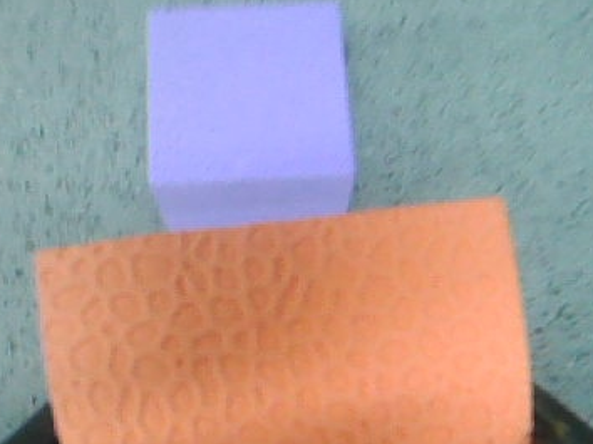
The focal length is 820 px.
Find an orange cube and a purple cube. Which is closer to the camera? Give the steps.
Orange cube: pixel (287, 423), depth ≈ 10.1 cm
Purple cube: pixel (248, 113), depth ≈ 24.3 cm
Compare the depths: 10.1 < 24.3
Answer: orange cube
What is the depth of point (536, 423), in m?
0.102
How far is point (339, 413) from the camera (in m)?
0.101
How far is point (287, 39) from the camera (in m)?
0.252
